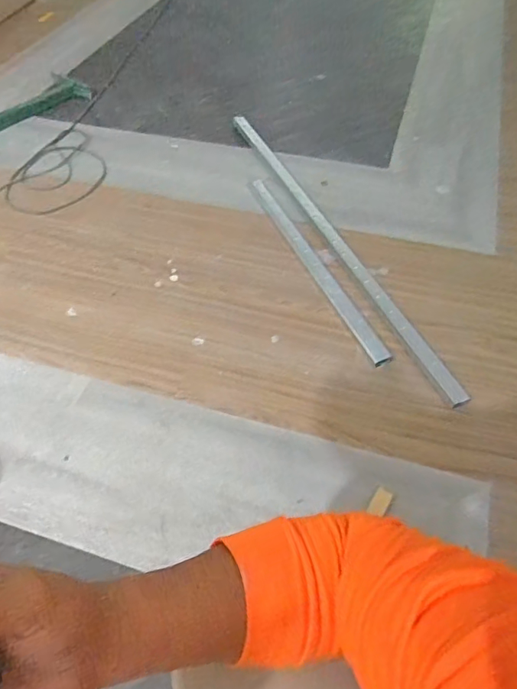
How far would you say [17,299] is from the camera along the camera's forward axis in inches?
43.89

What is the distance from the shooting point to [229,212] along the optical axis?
1.278 m

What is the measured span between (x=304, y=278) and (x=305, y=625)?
0.844m

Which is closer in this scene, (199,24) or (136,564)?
(136,564)

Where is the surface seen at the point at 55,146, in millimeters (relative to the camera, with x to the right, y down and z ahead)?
(-628, -613, 1482)

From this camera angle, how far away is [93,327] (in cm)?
106.6

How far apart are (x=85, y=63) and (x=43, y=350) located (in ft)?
4.311

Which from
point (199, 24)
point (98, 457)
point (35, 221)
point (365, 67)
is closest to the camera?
point (98, 457)

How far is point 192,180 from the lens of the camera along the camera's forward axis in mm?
1435

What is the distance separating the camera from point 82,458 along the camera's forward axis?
0.870 meters

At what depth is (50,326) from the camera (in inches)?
42.24

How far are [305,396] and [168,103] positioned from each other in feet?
4.322

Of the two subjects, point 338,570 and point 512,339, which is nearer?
point 338,570

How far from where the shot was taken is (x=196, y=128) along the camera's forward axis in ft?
5.447

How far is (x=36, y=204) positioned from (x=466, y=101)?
1405 mm

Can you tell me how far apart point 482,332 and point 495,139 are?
74.0cm

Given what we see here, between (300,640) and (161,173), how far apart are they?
4.452 ft

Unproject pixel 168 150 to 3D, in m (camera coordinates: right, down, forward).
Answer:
(-0.270, -0.584, 1.439)

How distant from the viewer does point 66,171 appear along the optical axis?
141.4 cm

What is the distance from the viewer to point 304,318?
1.042 meters

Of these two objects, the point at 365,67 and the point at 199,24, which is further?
the point at 199,24

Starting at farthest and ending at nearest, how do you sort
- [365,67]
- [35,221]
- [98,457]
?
[365,67] > [35,221] > [98,457]

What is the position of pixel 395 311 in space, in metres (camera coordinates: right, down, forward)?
(0.294, -0.071, 1.025)
